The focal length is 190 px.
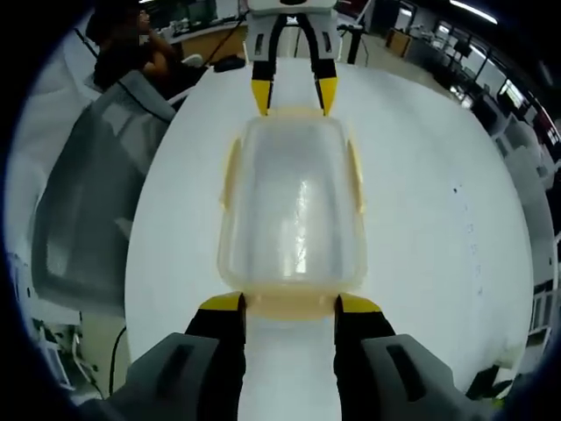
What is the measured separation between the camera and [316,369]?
15.7 centimetres

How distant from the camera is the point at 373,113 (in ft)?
1.068

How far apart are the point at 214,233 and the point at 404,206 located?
27.0cm

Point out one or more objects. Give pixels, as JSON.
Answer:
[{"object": "side latches", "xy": [355, 179]}]

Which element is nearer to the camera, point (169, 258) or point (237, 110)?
point (169, 258)

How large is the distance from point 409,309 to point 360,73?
0.610 m

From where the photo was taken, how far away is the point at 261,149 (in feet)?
0.693

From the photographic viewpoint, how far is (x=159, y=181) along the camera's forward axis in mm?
251

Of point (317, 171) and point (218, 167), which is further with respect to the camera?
point (218, 167)

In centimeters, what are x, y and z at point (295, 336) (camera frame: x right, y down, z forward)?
(0.9, 13.8, 17.5)

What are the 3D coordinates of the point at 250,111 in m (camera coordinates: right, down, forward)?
(-0.073, -0.194, 0.314)

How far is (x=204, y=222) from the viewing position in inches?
8.89

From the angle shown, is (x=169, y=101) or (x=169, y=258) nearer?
(x=169, y=258)

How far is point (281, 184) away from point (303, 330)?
16.4 cm

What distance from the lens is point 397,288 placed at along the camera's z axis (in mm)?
194

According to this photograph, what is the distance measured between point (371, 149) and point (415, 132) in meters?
0.163

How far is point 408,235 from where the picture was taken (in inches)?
8.73

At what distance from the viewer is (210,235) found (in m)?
0.219
